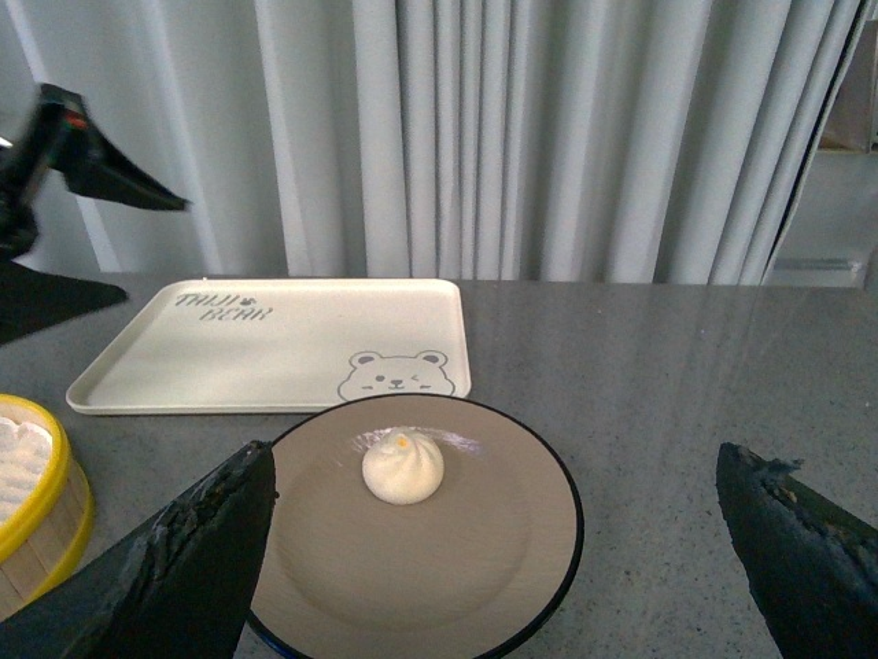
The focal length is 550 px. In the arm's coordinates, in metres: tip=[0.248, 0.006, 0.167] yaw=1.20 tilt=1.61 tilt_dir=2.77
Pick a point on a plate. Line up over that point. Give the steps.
Plate: pixel (458, 573)
Spot straight below the gripper: below the picture
Offset right in the picture ≈ -0.002 m
Offset up in the picture ≈ 0.152 m
Picture right, in the arm's axes = (cos(yaw), sin(yaw)) = (cos(1.20), sin(1.20)) = (0.362, 0.932)
Picture up, in the arm's axes = (-sin(yaw), cos(yaw)) = (-0.932, 0.362)
Move = offset right * picture right + offset up * picture up = -0.002 * (0.362, 0.932) + 0.152 * (-0.932, 0.362) = (-0.142, 0.053) m
Target = tip + move = (0.248, 0.006) + (-0.142, 0.053) = (0.106, 0.059) m
Distance to move = sqrt((-0.142)^2 + 0.053^2) = 0.152 m
Lined up before the move (within 0.02 m)? 0.152 >= 0.02, so no
